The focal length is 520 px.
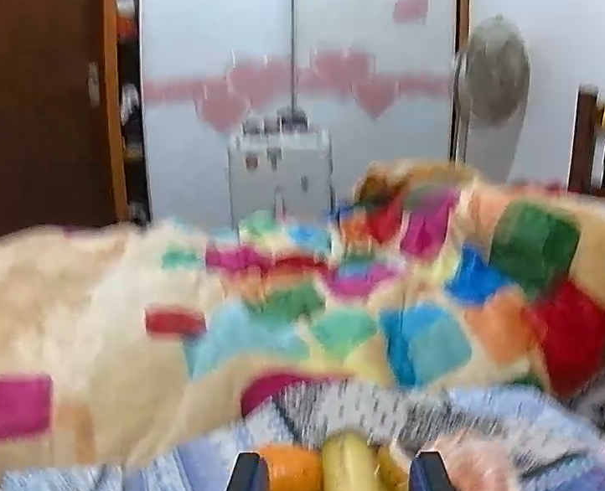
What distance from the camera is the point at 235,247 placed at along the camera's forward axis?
1.05m

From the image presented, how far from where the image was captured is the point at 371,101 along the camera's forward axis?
2.16 m

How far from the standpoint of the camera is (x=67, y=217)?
245.9 centimetres

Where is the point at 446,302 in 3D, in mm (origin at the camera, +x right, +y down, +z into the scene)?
(204, 79, 712)

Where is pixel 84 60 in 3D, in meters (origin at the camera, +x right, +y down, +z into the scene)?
(-1.073, -0.947, 2.281)

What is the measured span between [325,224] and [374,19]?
4.234 ft

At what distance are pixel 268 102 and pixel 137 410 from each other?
1.72 m

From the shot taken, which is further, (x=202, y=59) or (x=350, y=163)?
(x=350, y=163)

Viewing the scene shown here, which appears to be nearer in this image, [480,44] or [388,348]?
[388,348]

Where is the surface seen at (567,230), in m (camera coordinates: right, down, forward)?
(0.389, -0.034, 0.693)

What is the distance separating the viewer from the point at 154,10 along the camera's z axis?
1.83m

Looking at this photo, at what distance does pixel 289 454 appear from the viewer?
0.30m

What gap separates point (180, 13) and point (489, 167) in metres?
1.43

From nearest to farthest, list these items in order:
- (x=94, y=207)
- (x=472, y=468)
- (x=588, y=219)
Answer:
1. (x=472, y=468)
2. (x=588, y=219)
3. (x=94, y=207)

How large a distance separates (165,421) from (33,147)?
7.550 feet

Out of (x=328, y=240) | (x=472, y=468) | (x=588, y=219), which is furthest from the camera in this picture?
(x=328, y=240)

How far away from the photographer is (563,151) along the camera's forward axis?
1.71 metres

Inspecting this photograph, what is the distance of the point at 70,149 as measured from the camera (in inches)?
93.83

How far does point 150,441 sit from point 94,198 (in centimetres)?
223.2

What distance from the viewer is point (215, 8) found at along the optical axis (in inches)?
74.41

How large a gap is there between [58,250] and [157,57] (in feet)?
4.22

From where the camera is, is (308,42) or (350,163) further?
(350,163)

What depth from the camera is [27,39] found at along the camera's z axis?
216.2cm
